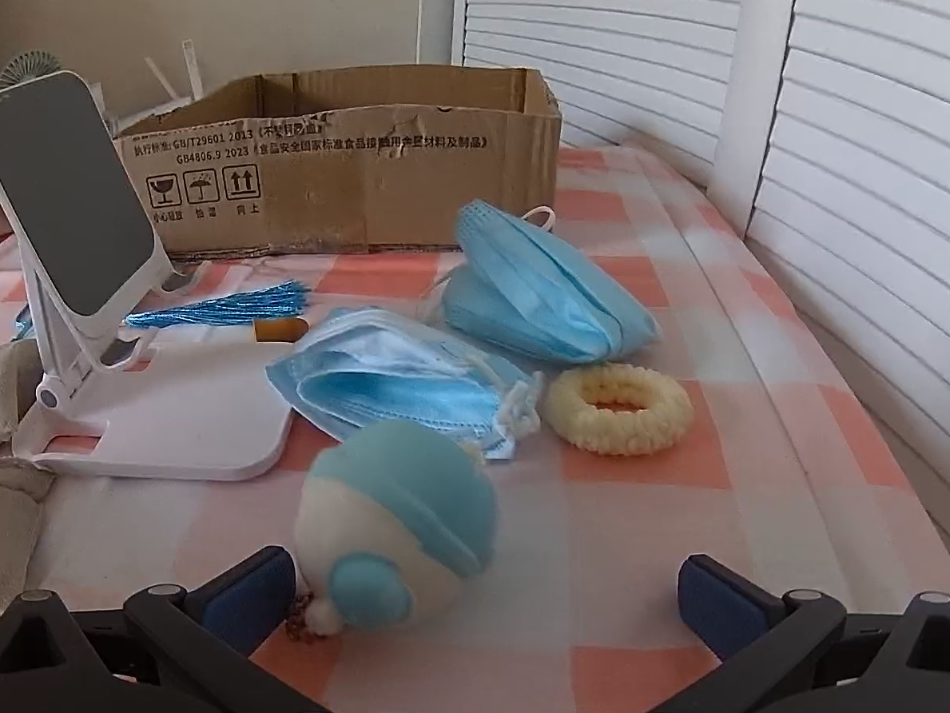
Q: When the blue-and-cream plush ball at (395,521) is moved to the cream scrunchie at (604,431), does it go right or left in the photo?
A: right
Q: Which way must the blue face mask at (364,366) move to reach the cream scrunchie at (604,431), left or right?
A: right
Q: Picture-wise, is the blue face mask at (364,366) up or down from the cardboard box at (333,161)?
A: down
Q: Is the blue-and-cream plush ball at (395,521) down or up from the cardboard box at (333,161) as it appears in the image?
A: down
